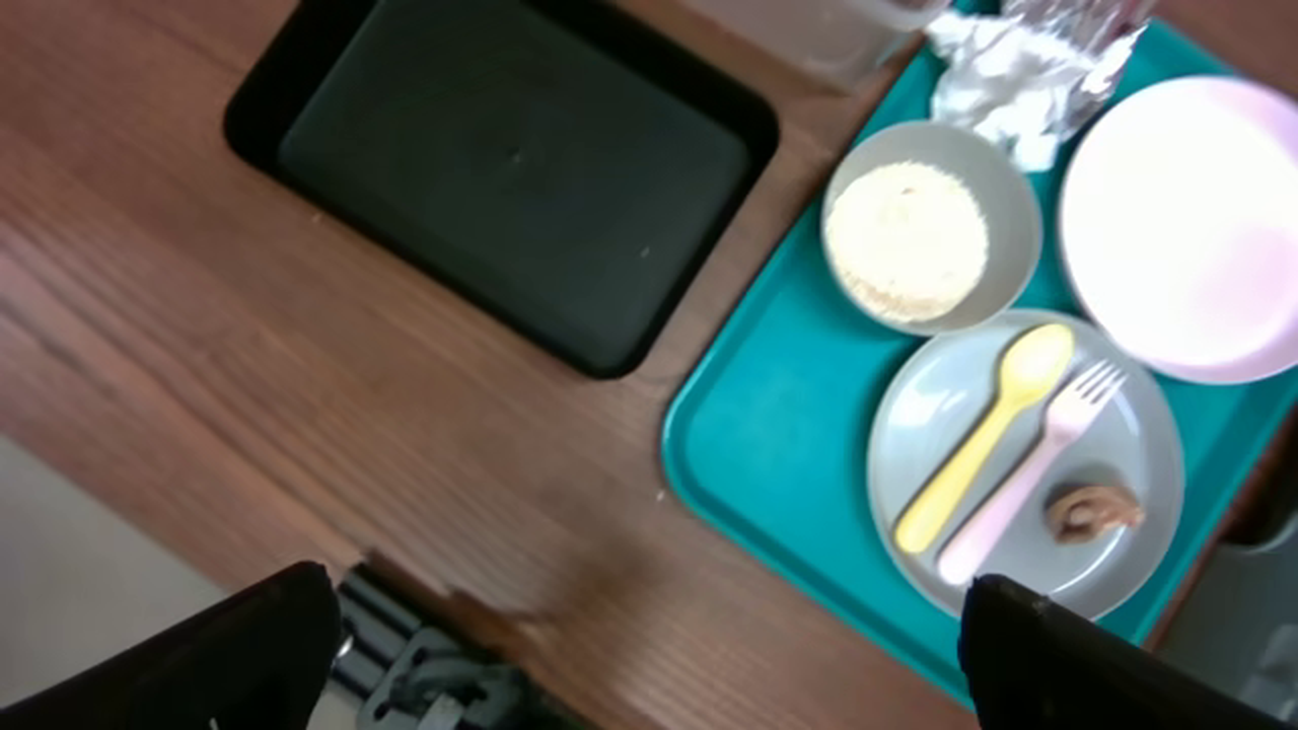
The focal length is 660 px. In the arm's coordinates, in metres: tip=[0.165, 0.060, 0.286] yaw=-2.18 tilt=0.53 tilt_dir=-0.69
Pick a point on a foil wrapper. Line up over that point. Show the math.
Foil wrapper: pixel (1035, 57)
Where the gripper would land: (624, 458)
Offset right in the image ~ 0.229 m
Offset up in the image ~ 0.229 m
Image right, in the arm's axes = (cos(yaw), sin(yaw)) = (cos(-2.18), sin(-2.18)) = (-0.572, -0.820)
Image up, in the arm's axes = (-sin(yaw), cos(yaw)) = (0.820, -0.572)
Move = offset right * image right + offset up * image up = 0.229 * (-0.572, -0.820) + 0.229 * (0.820, -0.572) = (0.057, -0.319) m
Goal = tip + move = (0.165, 0.060) + (0.057, -0.319) = (0.222, -0.259) m
Distance to move = sqrt(0.057**2 + (-0.319)**2) = 0.324 m
Already lined up (within 0.02 m)? 0.324 >= 0.02, so no
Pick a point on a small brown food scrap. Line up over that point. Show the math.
Small brown food scrap: pixel (1092, 509)
Where the gripper would land: (624, 458)
Offset right in the image ~ 0.270 m
Offset up in the image ~ -0.027 m
Image right, in the arm's axes = (cos(yaw), sin(yaw)) = (cos(-2.18), sin(-2.18)) = (-0.572, -0.820)
Image up, in the arm's axes = (-sin(yaw), cos(yaw)) = (0.820, -0.572)
Move = offset right * image right + offset up * image up = 0.270 * (-0.572, -0.820) + (-0.027) * (0.820, -0.572) = (-0.177, -0.206) m
Goal = tip + move = (0.165, 0.060) + (-0.177, -0.206) = (-0.012, -0.146) m
Distance to move = sqrt((-0.177)**2 + (-0.206)**2) = 0.272 m
Already lined up (within 0.02 m)? 0.272 >= 0.02, so no
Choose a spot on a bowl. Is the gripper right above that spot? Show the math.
Bowl: pixel (929, 142)
Where the gripper would land: (624, 458)
Offset right in the image ~ 0.172 m
Offset up in the image ~ 0.182 m
Image right, in the arm's axes = (cos(yaw), sin(yaw)) = (cos(-2.18), sin(-2.18)) = (-0.572, -0.820)
Image up, in the arm's axes = (-sin(yaw), cos(yaw)) = (0.820, -0.572)
Move = offset right * image right + offset up * image up = 0.172 * (-0.572, -0.820) + 0.182 * (0.820, -0.572) = (0.051, -0.245) m
Goal = tip + move = (0.165, 0.060) + (0.051, -0.245) = (0.216, -0.185) m
Distance to move = sqrt(0.051**2 + (-0.245)**2) = 0.250 m
Lined up (within 0.02 m)? 0.250 >= 0.02, so no
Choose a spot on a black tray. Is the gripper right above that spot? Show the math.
Black tray: pixel (530, 144)
Where the gripper would land: (624, 458)
Offset right in the image ~ -0.060 m
Offset up in the image ~ 0.189 m
Image right, in the arm's axes = (cos(yaw), sin(yaw)) = (cos(-2.18), sin(-2.18)) = (-0.572, -0.820)
Image up, in the arm's axes = (-sin(yaw), cos(yaw)) = (0.820, -0.572)
Move = offset right * image right + offset up * image up = -0.060 * (-0.572, -0.820) + 0.189 * (0.820, -0.572) = (0.189, -0.059) m
Goal = tip + move = (0.165, 0.060) + (0.189, -0.059) = (0.354, 0.001) m
Distance to move = sqrt(0.189**2 + (-0.059)**2) = 0.198 m
Lined up (within 0.02 m)? 0.198 >= 0.02, so no
